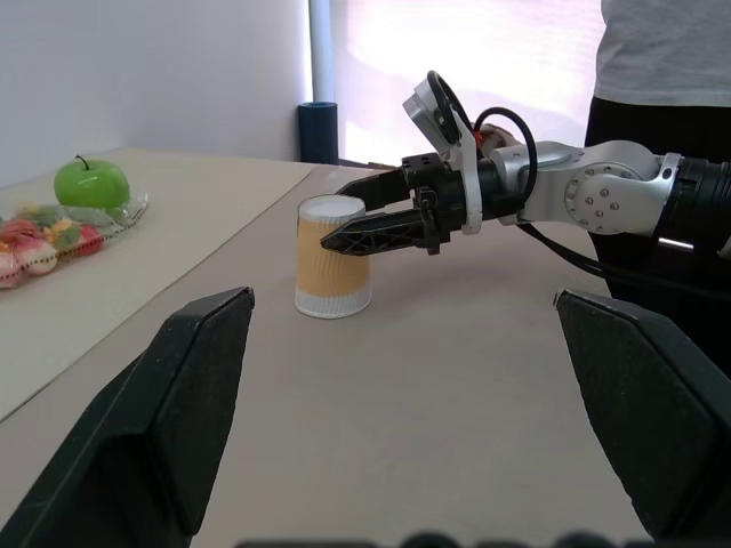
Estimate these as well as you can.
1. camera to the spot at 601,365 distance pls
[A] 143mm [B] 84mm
[B] 84mm
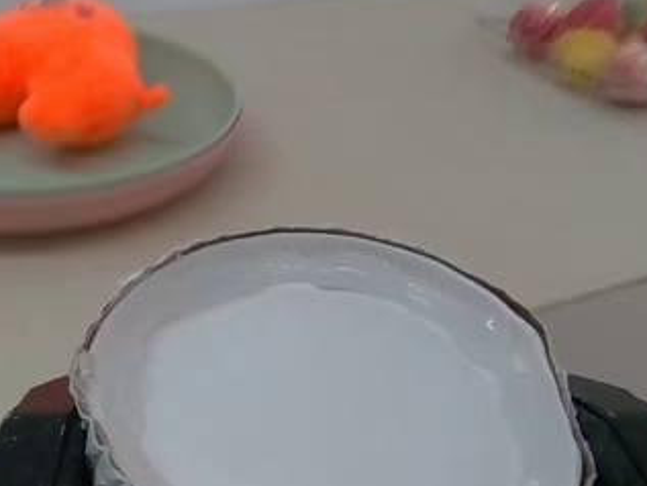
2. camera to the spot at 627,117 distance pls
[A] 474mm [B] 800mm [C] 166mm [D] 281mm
[A] 474mm
